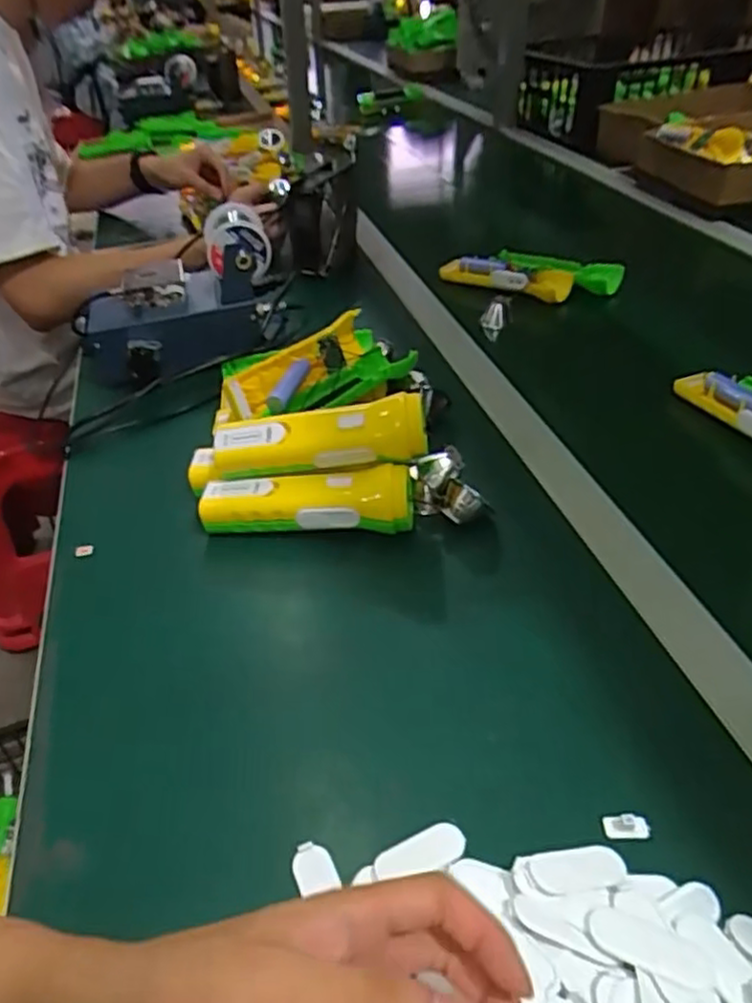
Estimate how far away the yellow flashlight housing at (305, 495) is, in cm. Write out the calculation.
Edges: (199, 500), (413, 500)
Actual size: about 16.7 cm
Size in pixels = 413 - 199 = 214 px
Focal length: about 690 px
Depth = focal length * actual size / size in pixels = 690 * 16.7 / 214 = 53.8 cm
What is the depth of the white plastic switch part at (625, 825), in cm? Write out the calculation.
Edges: (602, 827), (650, 827)
Actual size: about 2.4 cm
Size in pixels = 650 - 602 = 48 px
Depth = focal length * actual size / size in pixels = 690 * 2.4 / 48 = 34.5 cm
